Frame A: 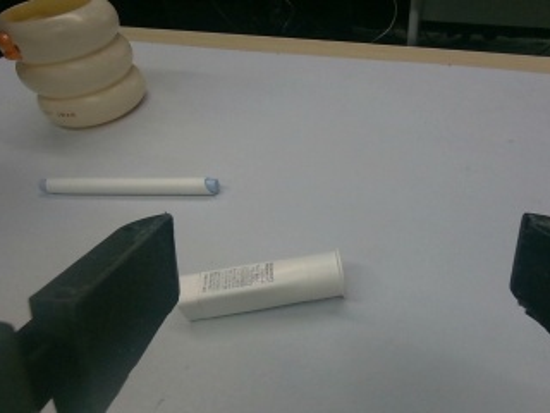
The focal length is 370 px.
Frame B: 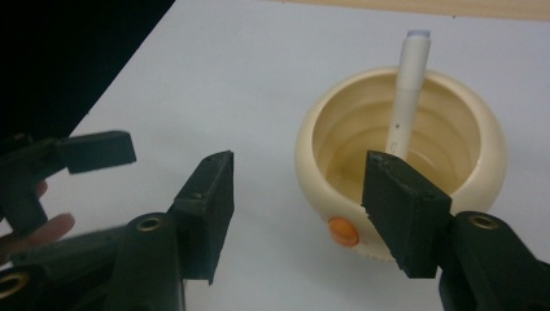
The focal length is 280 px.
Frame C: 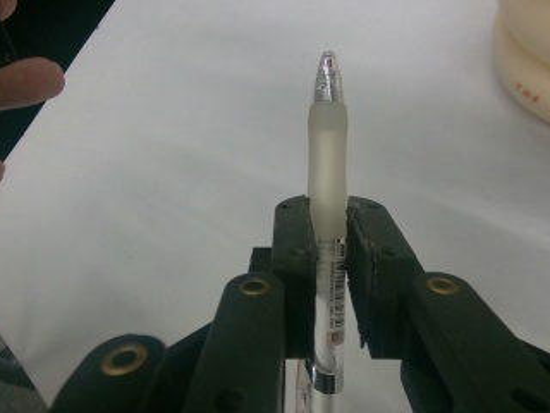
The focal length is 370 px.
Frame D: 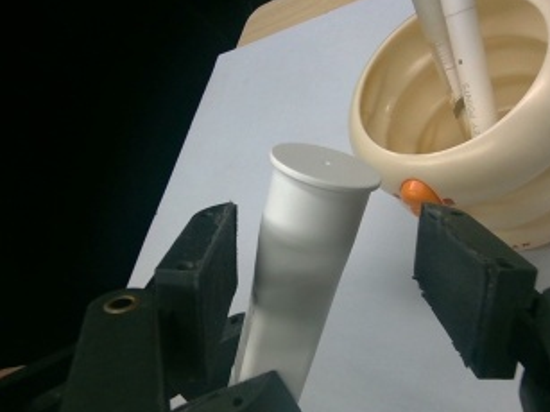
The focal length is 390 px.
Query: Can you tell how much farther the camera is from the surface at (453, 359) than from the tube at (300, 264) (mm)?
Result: roughly 108 mm
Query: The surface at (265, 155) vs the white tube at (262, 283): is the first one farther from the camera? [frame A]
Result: yep
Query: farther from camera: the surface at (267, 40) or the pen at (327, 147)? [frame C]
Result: the surface at (267, 40)
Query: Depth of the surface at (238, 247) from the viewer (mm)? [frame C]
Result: roughly 209 mm
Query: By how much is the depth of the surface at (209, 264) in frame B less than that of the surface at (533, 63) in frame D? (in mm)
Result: 99 mm
